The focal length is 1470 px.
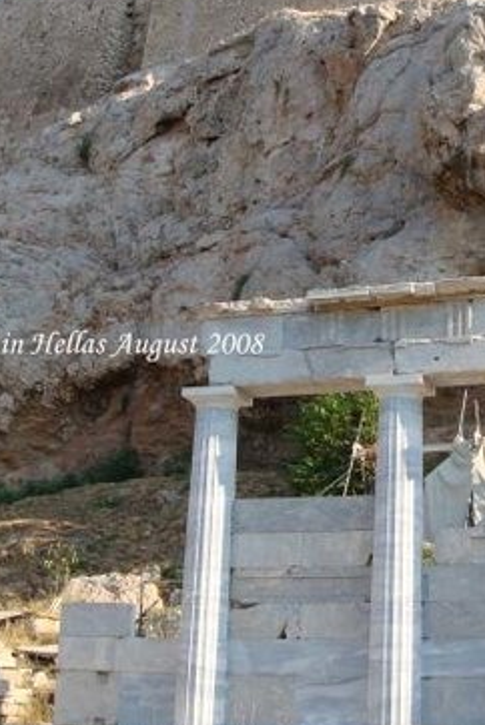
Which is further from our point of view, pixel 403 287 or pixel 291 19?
pixel 291 19

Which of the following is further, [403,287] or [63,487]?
[63,487]

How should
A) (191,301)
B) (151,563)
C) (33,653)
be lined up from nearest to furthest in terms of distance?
(33,653) → (151,563) → (191,301)

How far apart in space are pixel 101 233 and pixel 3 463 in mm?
5555

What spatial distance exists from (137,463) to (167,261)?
4.33 m

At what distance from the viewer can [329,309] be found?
49.3 ft

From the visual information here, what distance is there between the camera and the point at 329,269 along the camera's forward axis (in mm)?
27760

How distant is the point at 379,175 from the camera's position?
28.1 metres

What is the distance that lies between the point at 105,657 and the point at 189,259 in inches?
623

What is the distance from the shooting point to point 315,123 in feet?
99.3

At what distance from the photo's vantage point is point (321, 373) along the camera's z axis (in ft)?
48.5

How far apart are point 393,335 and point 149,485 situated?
44.1 feet

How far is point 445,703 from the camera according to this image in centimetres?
1362

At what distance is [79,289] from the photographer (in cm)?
3126

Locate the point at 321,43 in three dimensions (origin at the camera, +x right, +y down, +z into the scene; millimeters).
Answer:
(1653, -6686, 30556)

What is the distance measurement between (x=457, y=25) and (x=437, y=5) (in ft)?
7.08

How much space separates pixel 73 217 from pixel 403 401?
19.7 meters

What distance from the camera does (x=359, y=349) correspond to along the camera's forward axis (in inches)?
581

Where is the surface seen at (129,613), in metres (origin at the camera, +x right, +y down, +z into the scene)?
(-1.14, 2.54, 15.05)

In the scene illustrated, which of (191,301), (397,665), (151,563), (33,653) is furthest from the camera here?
(191,301)

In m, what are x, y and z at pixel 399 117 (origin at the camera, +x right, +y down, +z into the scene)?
(3.01, -4.70, 27.95)

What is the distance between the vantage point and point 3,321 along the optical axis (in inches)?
1206

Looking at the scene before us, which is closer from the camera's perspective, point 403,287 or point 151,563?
point 403,287
